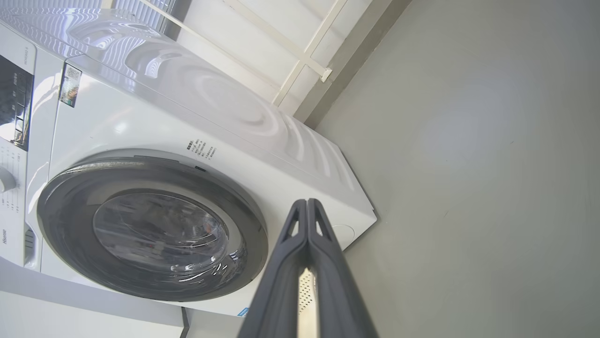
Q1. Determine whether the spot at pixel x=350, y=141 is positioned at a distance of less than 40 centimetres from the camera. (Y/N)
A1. N.

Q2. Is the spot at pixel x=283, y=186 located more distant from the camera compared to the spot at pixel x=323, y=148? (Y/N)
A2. N.

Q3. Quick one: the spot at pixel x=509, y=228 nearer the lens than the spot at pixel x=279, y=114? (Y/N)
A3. Y.

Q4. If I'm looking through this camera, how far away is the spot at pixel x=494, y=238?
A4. 36.5 centimetres.

